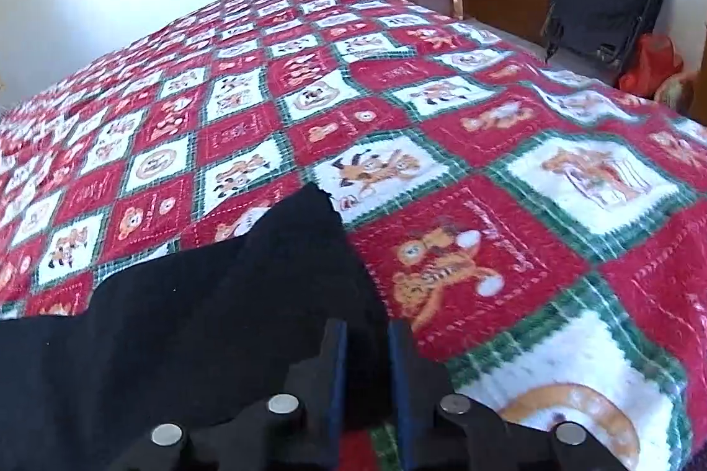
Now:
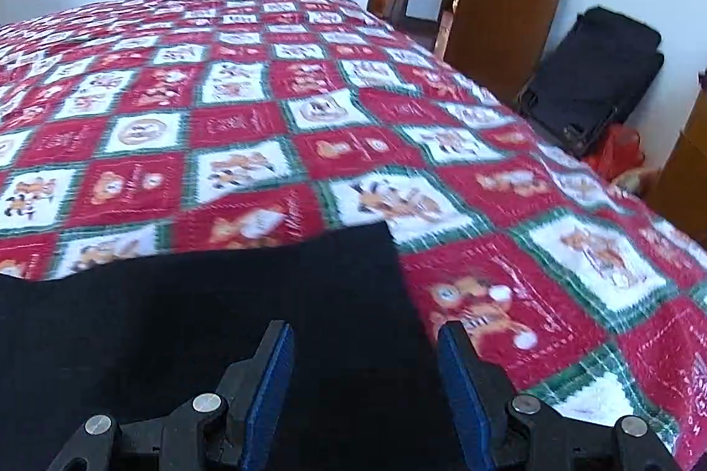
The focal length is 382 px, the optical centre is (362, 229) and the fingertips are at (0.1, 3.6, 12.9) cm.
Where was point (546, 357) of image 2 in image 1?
[511, 302]
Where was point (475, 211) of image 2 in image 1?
[454, 157]
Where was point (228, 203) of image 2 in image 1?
[227, 208]
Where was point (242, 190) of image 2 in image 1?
[238, 193]
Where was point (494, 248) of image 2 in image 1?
[468, 191]
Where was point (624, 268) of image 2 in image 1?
[619, 182]
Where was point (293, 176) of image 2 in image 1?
[282, 168]
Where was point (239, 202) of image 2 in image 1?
[236, 205]
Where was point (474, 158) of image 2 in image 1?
[463, 102]
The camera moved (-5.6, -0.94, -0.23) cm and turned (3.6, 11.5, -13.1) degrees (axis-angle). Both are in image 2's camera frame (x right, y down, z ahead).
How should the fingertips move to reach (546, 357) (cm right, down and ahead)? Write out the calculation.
In image 1: (511, 302)
Lens distortion: too large to triangulate
Estimated depth ≈ 13.8 cm
Right of the camera ≈ 7.6 cm
Down from the camera ≈ 5.3 cm
Offset = (right, down, depth) − fingertips = (7.6, 5.3, 13.8) − (0.1, 3.6, 12.9) = (7.5, 1.7, 0.9) cm
Between the fingers? no
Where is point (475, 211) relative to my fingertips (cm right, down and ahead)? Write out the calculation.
In image 1: (454, 157)
Lens distortion: small
With the camera's turn undone = (454, 157) rotated by (-3.6, -11.5, 13.1) degrees = (386, 196)
Disparity in x = 386 − 475 = -89 px
Pixels from centre = 386 − 362 = 24 px
Depth = (focal length × move right − pixels from centre × move ahead) ÷ disparity = (382 × (-5.6) − 24 × (-0.23)) ÷ (-89) = (-2139.2 − (-5.52)) ÷ (-89) = -2133.68 ÷ (-89) = 24.0 cm
Right of the camera ≈ 7.3 cm
Down from the camera ≈ -1.2 cm
Offset = (right, down, depth) − fingertips = (7.3, -1.2, 24.0) − (0.1, 3.6, 12.9) = (7.2, -4.8, 11.1) cm
Between the fingers? no
